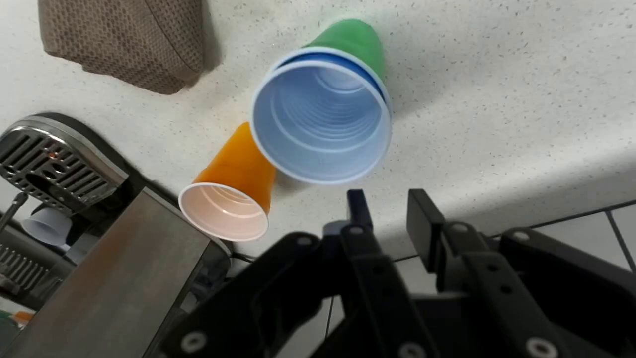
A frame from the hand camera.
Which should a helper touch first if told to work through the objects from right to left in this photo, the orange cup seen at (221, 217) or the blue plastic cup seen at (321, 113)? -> the blue plastic cup
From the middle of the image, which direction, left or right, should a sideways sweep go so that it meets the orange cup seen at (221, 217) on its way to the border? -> left
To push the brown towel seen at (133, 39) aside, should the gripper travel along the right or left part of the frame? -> left
